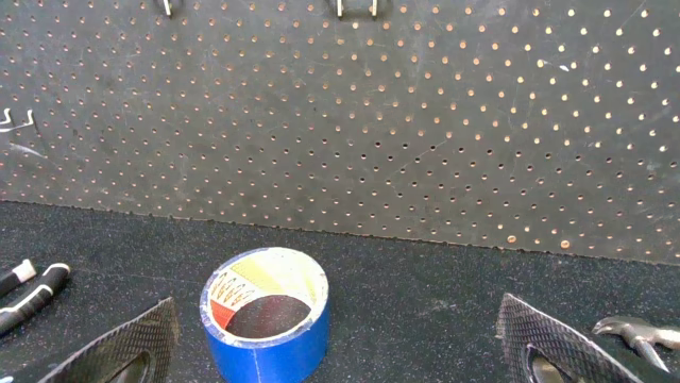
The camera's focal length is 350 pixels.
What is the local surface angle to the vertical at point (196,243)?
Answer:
90 deg
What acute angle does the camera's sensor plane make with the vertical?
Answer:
30 deg
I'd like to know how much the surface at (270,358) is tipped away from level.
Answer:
90 deg
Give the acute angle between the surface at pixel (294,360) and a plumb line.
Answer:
2 deg
